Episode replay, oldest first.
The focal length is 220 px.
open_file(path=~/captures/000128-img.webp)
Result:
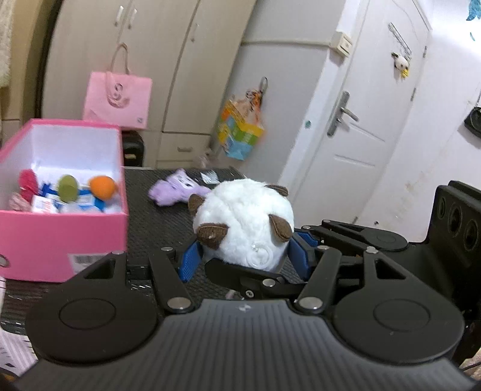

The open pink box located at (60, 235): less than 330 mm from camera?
yes

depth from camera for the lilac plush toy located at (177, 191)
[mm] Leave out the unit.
414

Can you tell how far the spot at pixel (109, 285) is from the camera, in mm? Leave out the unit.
62

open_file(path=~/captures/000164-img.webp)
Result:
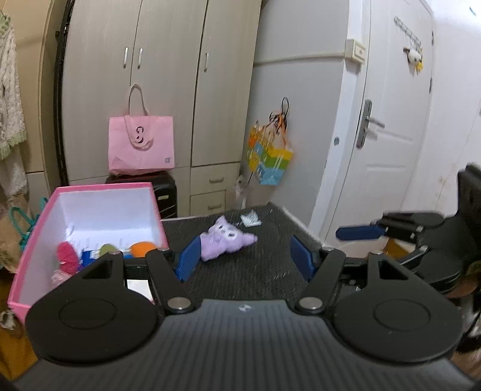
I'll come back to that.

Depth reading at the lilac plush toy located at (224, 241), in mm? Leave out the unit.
417

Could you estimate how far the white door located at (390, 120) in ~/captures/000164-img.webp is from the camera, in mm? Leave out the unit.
942

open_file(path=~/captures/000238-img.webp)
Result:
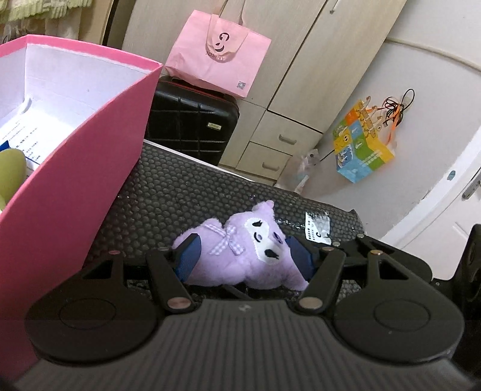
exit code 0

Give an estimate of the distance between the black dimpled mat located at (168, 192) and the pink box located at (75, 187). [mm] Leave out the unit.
130

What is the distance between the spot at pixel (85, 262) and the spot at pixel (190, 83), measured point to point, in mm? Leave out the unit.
749

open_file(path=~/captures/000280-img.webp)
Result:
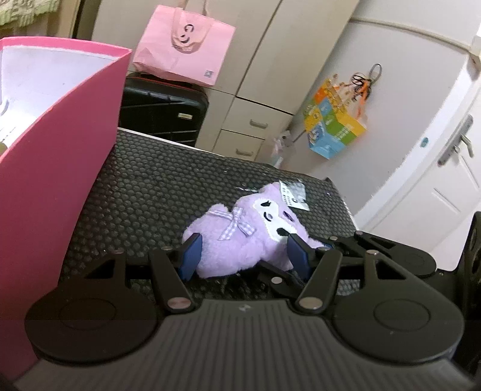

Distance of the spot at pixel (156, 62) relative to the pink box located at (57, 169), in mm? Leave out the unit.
720

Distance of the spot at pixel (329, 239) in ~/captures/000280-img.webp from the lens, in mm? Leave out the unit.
180

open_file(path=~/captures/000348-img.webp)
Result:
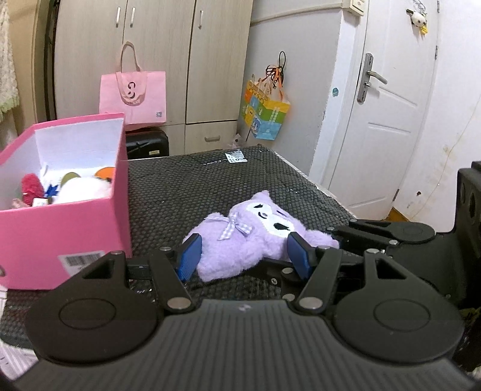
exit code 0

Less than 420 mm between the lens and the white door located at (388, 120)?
no

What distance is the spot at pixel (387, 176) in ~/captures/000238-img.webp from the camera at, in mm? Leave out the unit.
654

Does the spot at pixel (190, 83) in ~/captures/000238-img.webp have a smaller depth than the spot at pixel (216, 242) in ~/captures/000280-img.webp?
no

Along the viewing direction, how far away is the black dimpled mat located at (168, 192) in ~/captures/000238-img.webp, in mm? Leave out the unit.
222

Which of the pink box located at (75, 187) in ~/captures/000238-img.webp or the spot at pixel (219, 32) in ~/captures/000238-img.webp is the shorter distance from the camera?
pink box located at (75, 187) in ~/captures/000238-img.webp

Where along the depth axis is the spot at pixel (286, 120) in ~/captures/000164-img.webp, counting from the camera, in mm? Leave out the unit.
1058

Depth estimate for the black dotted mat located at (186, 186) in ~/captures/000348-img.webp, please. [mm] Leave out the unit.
382

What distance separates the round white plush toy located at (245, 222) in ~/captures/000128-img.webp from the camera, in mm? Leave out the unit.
133

